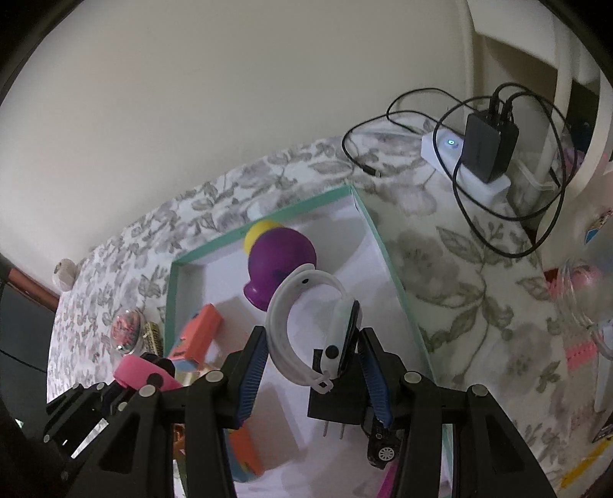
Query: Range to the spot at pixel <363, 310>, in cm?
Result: approx. 18.8 cm
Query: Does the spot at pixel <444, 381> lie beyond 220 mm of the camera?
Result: nope
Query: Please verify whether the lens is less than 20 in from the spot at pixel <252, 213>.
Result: yep
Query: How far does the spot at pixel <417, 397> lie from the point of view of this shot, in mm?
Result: approx. 65 mm
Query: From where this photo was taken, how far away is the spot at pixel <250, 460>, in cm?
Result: approx. 14.0 cm
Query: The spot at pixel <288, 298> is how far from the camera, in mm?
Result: approx. 126 mm
